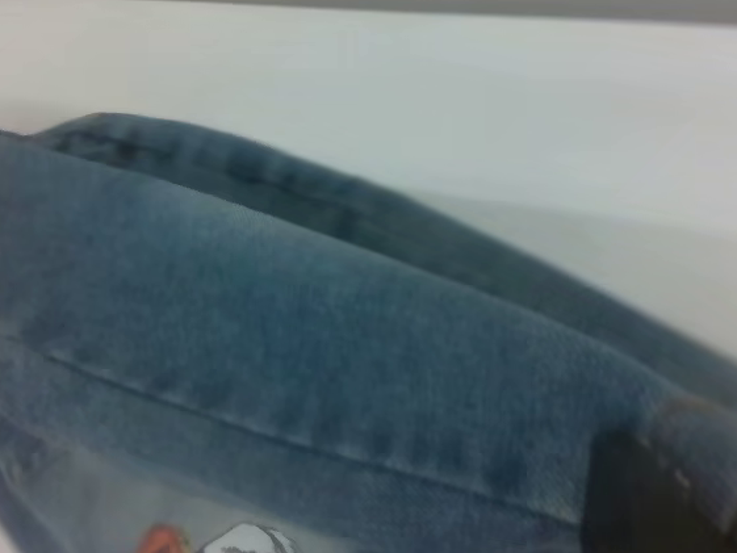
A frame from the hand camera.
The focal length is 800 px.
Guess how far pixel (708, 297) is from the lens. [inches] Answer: 11.8 inches.
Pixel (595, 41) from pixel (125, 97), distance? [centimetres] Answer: 28.5 centimetres.
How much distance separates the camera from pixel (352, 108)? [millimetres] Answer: 415 millimetres.
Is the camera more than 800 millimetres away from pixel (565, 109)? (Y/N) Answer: N.
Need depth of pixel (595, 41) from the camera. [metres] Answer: 0.379 metres.
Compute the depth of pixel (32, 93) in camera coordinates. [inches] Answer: 21.3 inches.
